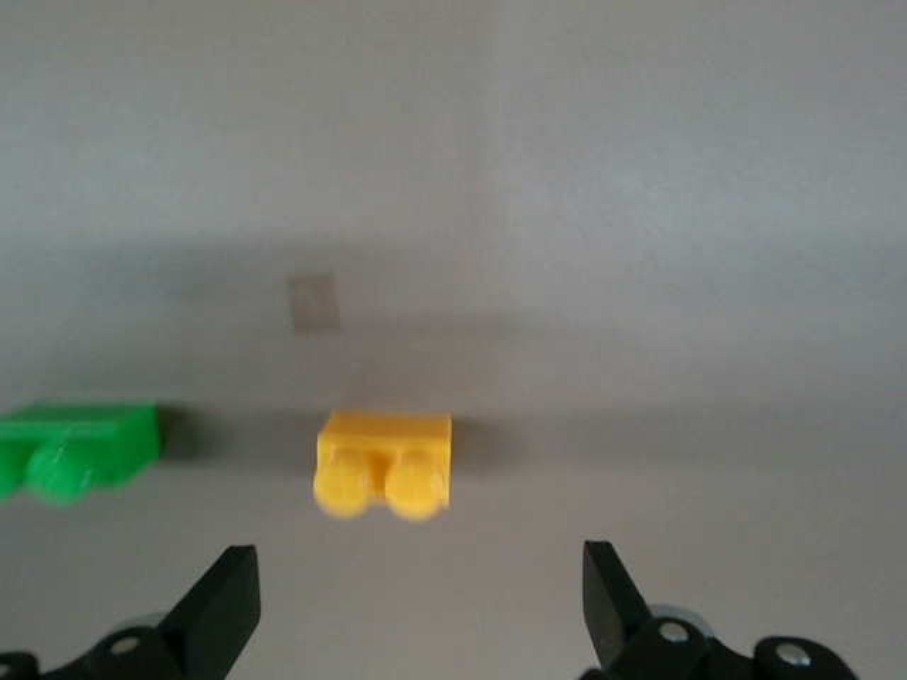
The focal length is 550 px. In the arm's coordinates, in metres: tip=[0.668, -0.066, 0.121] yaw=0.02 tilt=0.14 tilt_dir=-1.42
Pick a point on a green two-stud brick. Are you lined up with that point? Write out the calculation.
Green two-stud brick: at (78, 448)
Going straight down, the gripper lands at: (433, 409)
Gap right in the picture ~ -0.156 m
Gap up in the picture ~ 0.003 m
Picture right, in the arm's axes = (cos(yaw), sin(yaw)) = (cos(0.02), sin(0.02)) = (1.000, 0.020)
Picture up, in the arm's axes = (-sin(yaw), cos(yaw)) = (-0.020, 1.000)
Move = gap right * picture right + gap up * picture up = -0.156 * (1.000, 0.020) + 0.003 * (-0.020, 1.000) = (-0.156, 0.000) m
Goal = tip + move = (0.668, -0.066) + (-0.156, 0.000) = (0.512, -0.066) m
Distance to move = sqrt((-0.156)**2 + 0.000**2) = 0.156 m
Lined up (within 0.02 m)? 0.156 >= 0.02, so no
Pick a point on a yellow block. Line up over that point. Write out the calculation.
Yellow block: at (381, 462)
Going straight down, the gripper lands at: (433, 409)
Gap right in the picture ~ -0.024 m
Gap up in the picture ~ -0.015 m
Picture right, in the arm's axes = (cos(yaw), sin(yaw)) = (cos(0.02), sin(0.02)) = (1.000, 0.020)
Picture up, in the arm's axes = (-sin(yaw), cos(yaw)) = (-0.020, 1.000)
Move = gap right * picture right + gap up * picture up = -0.024 * (1.000, 0.020) + (-0.015) * (-0.020, 1.000) = (-0.024, -0.015) m
Goal = tip + move = (0.668, -0.066) + (-0.024, -0.015) = (0.644, -0.081) m
Distance to move = sqrt((-0.024)**2 + (-0.015)**2) = 0.028 m
Lined up to begin with (within 0.02 m)? 0.028 >= 0.02, so no
